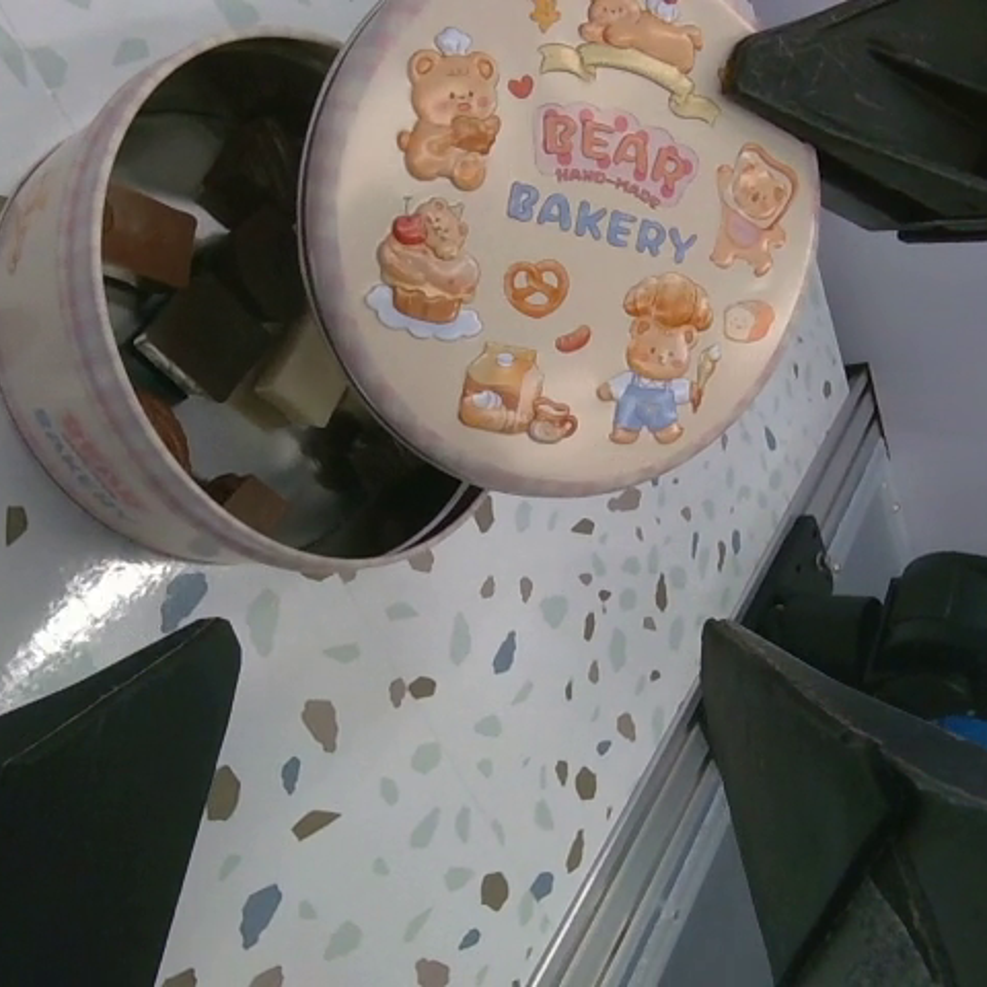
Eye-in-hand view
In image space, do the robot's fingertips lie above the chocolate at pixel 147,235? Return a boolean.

False.

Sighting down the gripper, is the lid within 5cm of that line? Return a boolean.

true

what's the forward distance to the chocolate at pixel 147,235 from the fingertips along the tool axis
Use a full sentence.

The along-axis distance from the fingertips to the chocolate at pixel 147,235 works out to 10.4cm.

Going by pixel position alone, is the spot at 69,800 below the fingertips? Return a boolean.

True.

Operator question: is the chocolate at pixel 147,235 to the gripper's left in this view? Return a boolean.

true

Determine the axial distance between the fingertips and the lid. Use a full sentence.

To be level with the lid, the gripper must still advance 8.5cm.

